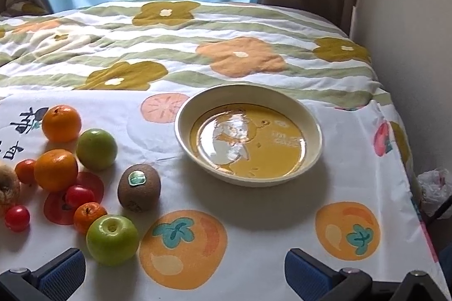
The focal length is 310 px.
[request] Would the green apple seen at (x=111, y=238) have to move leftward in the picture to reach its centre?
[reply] No.
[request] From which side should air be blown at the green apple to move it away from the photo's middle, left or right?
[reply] Right.
